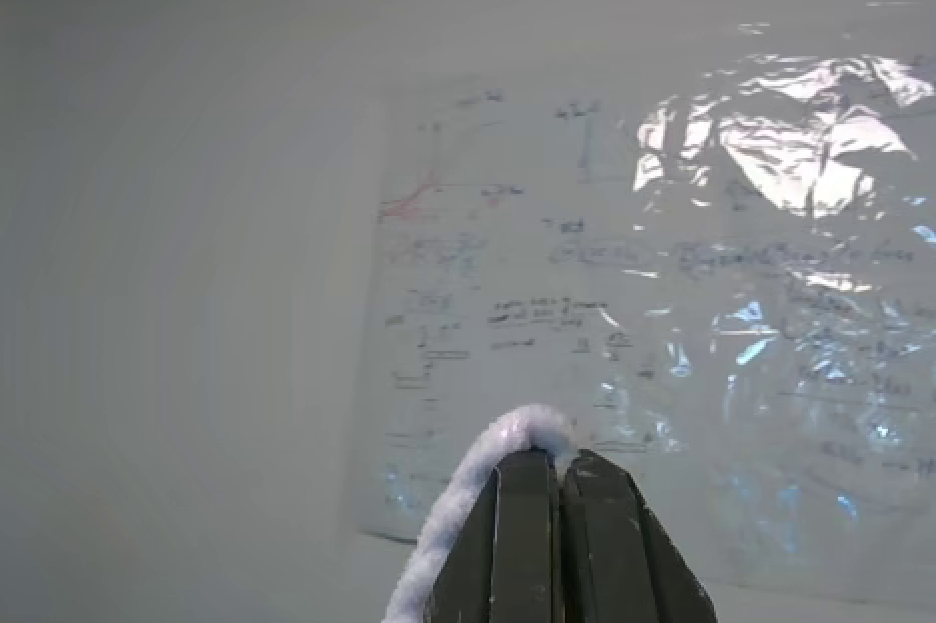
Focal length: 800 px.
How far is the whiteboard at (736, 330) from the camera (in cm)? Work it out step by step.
Real size ≈ 81.3 cm
Edge pixels: (736, 31), (736, 581)
Size in the image = 581 − 31 = 550 px
Depth = focal length × real size / size in the image = 800 × 81.3 / 550 = 118.3 cm
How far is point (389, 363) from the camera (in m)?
1.401
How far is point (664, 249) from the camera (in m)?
1.200
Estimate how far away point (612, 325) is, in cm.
122.5
